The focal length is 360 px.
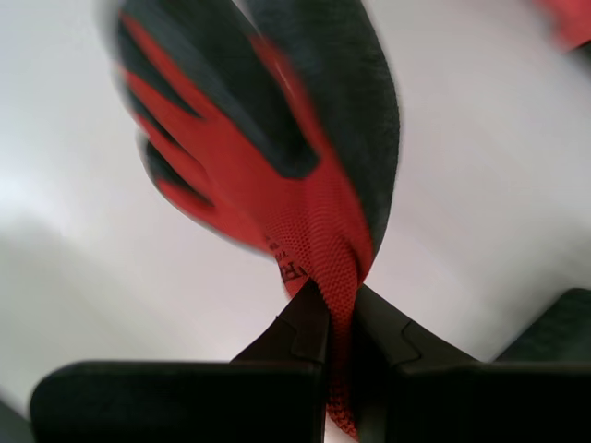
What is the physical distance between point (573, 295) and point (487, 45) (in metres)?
0.220

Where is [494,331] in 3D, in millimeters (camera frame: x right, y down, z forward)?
(166, 93, 306)

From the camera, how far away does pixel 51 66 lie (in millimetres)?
293

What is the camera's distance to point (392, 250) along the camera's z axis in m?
0.302

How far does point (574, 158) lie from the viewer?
0.297 m

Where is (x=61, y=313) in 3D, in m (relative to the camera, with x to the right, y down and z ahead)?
(-0.207, 0.077, 0.308)

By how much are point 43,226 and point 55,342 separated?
0.102m

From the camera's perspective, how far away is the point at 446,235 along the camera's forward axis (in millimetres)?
301

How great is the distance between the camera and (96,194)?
0.300 metres

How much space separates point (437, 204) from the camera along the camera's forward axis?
0.300 meters

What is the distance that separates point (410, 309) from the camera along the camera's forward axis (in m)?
0.306

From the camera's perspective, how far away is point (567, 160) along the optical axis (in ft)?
0.974

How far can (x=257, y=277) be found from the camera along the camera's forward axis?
0.305m

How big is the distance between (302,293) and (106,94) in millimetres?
289

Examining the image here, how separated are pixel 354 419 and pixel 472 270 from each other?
0.844 ft

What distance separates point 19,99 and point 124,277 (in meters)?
0.170

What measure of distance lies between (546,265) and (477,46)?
0.628 feet

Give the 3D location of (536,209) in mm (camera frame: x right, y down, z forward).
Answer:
(197, -12, 299)
